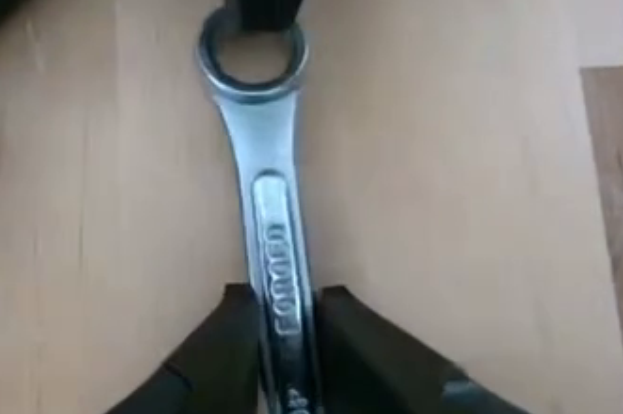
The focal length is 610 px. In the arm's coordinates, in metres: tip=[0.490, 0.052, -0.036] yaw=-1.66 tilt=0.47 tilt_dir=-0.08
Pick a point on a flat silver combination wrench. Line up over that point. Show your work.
Flat silver combination wrench: at (270, 222)
Going straight down, the gripper lands at: (289, 309)
Error right in the picture ~ -0.004 m
Error up in the picture ~ 0.015 m
Picture right, in the arm's axes = (cos(yaw), sin(yaw)) = (cos(-1.66), sin(-1.66)) = (-0.089, -0.996)
Picture up, in the arm's axes = (-sin(yaw), cos(yaw)) = (0.996, -0.089)
Move = error right * picture right + error up * picture up = -0.004 * (-0.089, -0.996) + 0.015 * (0.996, -0.089) = (0.015, 0.003) m
New position = tip + move = (0.490, 0.052) + (0.015, 0.003) = (0.505, 0.055) m
Distance to move = sqrt(0.015**2 + 0.003**2) = 0.015 m
Lined up to begin with (within 0.02 m)? 0.015 < 0.02, so yes
